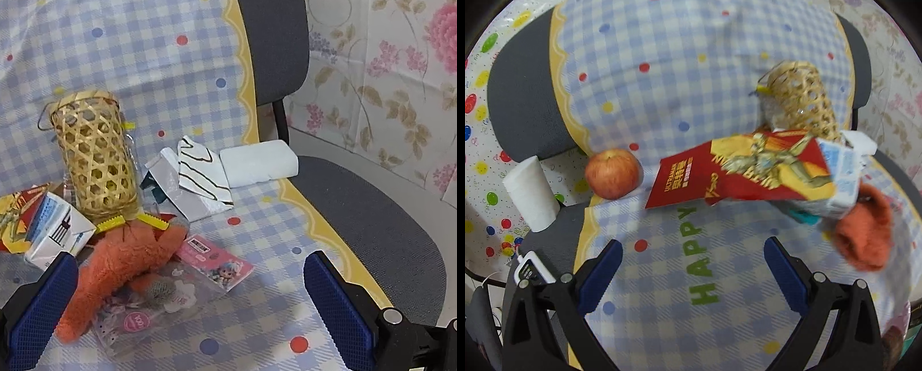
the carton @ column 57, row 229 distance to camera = 211 mm
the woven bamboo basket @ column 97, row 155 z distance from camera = 279 mm
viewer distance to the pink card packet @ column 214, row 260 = 262 mm
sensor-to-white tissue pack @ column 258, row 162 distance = 396 mm
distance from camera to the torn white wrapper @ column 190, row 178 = 348 mm
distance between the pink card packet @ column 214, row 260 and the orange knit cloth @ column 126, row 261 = 82 mm
